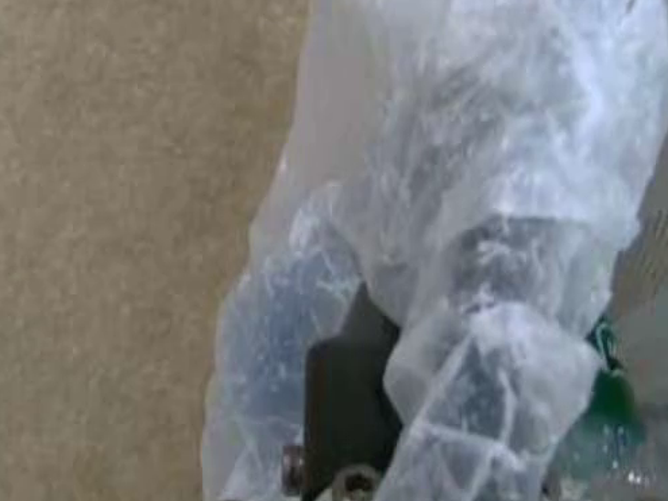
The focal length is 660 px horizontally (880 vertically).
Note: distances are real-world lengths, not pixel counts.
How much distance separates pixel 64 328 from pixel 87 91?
0.106 metres

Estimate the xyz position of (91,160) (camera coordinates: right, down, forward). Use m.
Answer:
(-0.140, -0.039, 0.383)

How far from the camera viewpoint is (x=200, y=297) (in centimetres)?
38.1

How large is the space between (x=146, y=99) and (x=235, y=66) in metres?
0.056

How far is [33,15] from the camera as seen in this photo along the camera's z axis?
0.393 metres

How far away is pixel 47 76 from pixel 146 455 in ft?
0.572

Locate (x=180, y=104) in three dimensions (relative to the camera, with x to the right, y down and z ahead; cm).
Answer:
(-9.2, -6.5, 40.0)

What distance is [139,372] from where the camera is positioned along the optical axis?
0.367m

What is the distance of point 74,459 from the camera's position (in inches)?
13.83

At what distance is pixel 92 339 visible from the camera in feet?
1.198

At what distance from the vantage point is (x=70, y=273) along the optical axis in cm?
36.9

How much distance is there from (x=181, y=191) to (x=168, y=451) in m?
0.114

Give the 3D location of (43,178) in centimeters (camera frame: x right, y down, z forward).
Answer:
(-16.5, -3.0, 37.6)

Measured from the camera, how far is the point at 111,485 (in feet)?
1.157

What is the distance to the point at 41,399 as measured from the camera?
35.3 cm

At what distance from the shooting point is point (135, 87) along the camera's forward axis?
39.7cm
